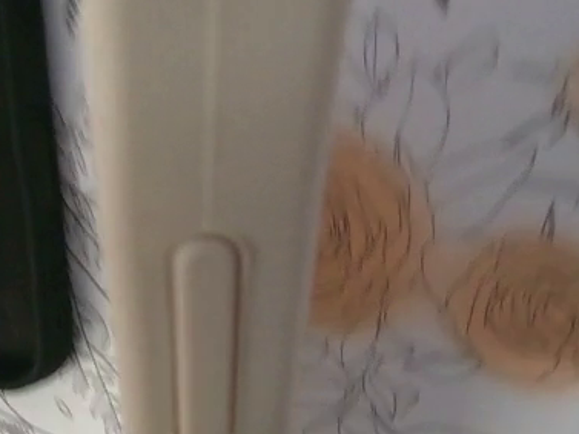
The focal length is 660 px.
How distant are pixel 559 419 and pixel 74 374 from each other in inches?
4.30

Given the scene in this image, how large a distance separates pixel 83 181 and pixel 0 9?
42mm

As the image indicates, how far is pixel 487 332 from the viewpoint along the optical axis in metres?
0.12

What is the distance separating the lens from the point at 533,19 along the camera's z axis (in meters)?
0.11

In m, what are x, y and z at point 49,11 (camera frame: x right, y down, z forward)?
(-0.054, -0.046, 0.148)

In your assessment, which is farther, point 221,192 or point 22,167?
point 22,167

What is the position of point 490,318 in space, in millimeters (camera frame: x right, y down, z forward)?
(36, 18, 120)

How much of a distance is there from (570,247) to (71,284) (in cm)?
10.9

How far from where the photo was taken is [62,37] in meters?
0.15

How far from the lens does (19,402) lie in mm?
167

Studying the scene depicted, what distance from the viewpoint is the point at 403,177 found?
0.406 feet

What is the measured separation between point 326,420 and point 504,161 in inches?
2.42

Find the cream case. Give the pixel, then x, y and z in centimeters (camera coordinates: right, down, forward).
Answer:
[215, 172], at (-0.5, -0.3, 4.2)

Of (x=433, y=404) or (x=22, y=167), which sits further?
(x=22, y=167)

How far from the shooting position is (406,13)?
0.396 feet

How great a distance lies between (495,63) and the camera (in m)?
0.12

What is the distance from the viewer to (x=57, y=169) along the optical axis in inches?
5.99

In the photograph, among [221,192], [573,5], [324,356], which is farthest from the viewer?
[324,356]
